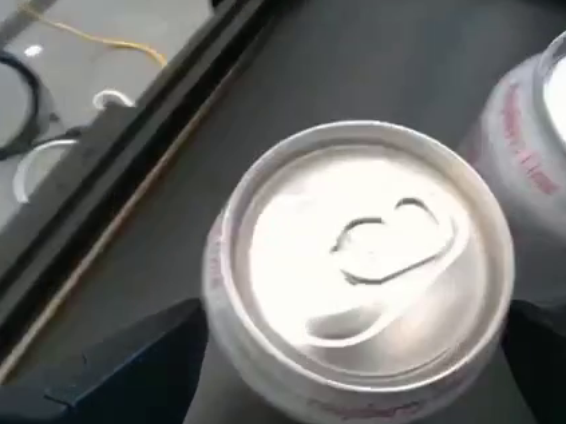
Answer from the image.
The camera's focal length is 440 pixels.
How far from the tips of my gripper is the can located at (357,280)?
about 24 millimeters
